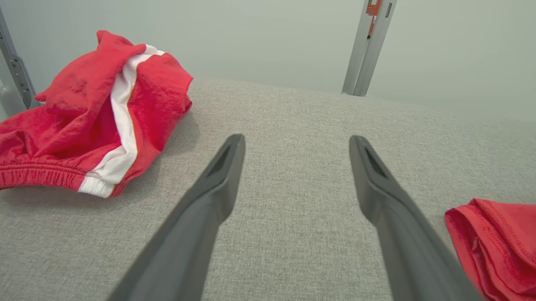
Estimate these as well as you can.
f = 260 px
How long is the garment at (82, 143) in actual size? Tell me briefly.
=> 160 mm or so.
